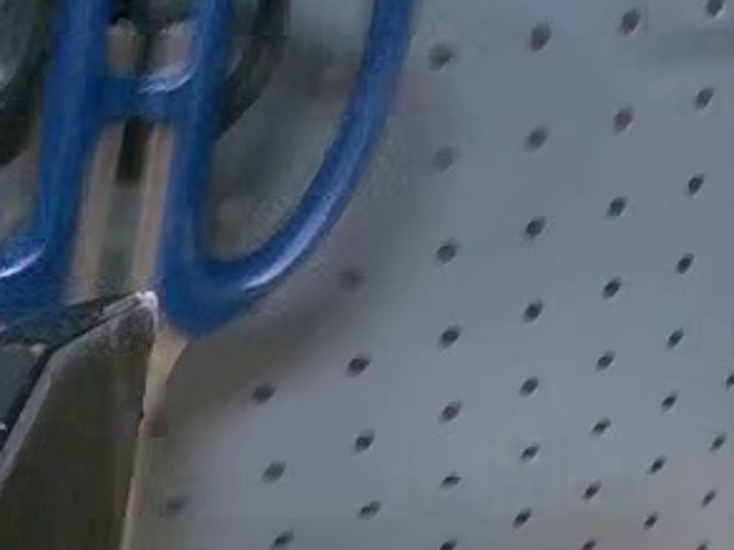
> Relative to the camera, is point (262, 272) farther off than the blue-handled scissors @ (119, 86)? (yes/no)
Yes
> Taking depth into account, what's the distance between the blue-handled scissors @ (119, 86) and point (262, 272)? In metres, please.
0.044m
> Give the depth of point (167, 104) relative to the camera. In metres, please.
0.156m
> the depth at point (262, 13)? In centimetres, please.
17.0cm
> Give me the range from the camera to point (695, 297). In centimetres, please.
28.2cm
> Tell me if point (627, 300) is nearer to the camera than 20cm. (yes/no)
No
